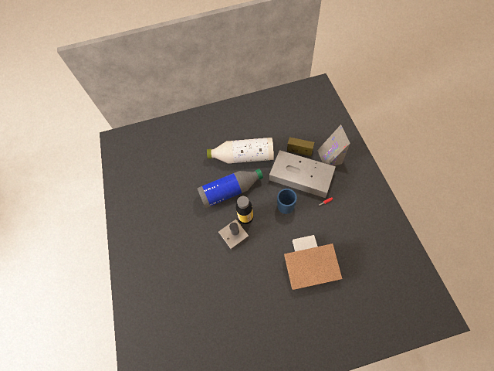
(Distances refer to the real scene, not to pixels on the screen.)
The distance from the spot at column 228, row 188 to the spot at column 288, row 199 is 17.6 cm.
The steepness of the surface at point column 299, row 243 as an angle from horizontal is 0 deg.
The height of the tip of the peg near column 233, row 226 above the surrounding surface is 4.0 cm.
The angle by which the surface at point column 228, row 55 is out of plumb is 0 deg.
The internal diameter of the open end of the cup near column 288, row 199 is 4.5 cm.
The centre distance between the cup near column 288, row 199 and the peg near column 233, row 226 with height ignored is 16.4 cm.
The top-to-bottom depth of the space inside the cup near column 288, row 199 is 5.8 cm.
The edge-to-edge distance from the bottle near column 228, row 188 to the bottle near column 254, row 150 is 3.3 cm.
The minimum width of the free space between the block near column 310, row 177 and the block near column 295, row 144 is 2.6 cm.
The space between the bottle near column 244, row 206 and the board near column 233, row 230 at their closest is 0.7 cm.
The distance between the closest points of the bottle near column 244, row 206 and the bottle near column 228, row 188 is 4.2 cm.
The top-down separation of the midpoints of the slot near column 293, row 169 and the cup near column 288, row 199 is 10.4 cm.
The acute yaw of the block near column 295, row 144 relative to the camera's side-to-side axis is 17 deg.
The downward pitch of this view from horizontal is 63 deg.
